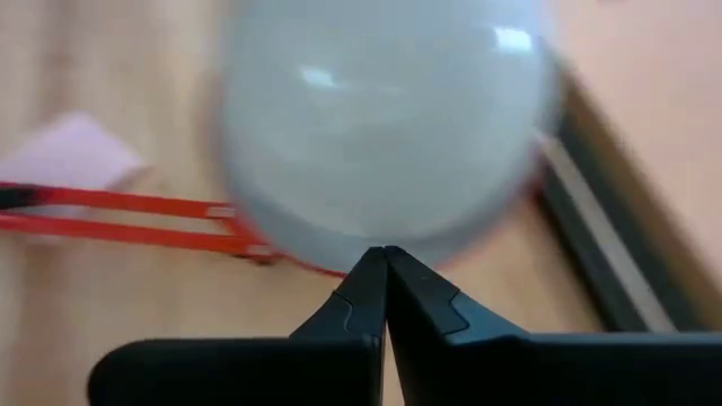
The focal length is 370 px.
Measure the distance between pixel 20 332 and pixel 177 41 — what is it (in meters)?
0.246

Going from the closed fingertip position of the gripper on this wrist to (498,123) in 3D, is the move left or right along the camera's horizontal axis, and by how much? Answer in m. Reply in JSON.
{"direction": "right", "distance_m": 0.027}

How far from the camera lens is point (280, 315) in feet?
0.729

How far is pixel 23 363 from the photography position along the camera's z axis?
0.671 ft

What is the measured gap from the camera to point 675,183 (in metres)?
0.265

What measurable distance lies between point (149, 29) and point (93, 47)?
4.8cm

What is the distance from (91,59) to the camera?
306 millimetres

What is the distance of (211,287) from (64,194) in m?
0.113

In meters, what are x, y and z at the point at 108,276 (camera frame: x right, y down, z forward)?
(-0.157, 0.046, 0.228)

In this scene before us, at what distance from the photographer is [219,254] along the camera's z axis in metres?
0.237

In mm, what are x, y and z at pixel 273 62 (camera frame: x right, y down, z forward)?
(-24, -40, 104)

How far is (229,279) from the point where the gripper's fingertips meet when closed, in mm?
155

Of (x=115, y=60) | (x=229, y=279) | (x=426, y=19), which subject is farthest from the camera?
(x=115, y=60)

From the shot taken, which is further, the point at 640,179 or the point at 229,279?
the point at 640,179

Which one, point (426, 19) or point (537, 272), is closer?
point (426, 19)

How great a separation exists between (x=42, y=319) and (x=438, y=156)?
252 mm

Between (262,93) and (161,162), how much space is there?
198mm

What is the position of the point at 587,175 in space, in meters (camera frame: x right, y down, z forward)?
(0.174, -0.022, 0.279)

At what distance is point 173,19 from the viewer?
1.090 ft

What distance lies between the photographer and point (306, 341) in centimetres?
3.5

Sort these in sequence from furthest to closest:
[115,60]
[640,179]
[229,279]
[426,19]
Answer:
1. [115,60]
2. [640,179]
3. [229,279]
4. [426,19]

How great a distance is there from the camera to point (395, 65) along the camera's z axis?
3.90 inches

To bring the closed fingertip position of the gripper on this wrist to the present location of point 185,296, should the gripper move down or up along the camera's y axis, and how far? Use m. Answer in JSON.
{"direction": "down", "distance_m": 0.038}

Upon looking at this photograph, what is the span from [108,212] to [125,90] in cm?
11.1

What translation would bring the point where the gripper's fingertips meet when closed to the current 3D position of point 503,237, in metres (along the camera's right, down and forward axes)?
(0.088, 0.004, 0.143)

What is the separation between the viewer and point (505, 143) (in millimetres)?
100

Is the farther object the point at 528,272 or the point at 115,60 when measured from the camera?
the point at 115,60
